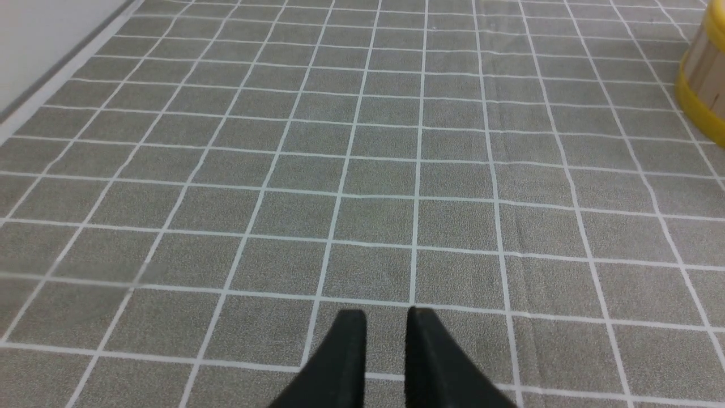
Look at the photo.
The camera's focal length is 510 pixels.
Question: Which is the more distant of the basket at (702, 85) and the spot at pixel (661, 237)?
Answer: The basket at (702, 85) is deeper.

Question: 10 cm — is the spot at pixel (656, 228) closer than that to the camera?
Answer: no

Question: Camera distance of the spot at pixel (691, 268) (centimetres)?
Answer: Close to 28.0 cm.

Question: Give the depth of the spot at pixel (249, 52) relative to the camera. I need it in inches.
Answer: Depth: 18.0 in.

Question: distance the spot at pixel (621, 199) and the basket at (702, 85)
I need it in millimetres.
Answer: It comes to 131 mm.

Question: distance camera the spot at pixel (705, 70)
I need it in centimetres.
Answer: The spot at pixel (705, 70) sits about 36.9 cm away.

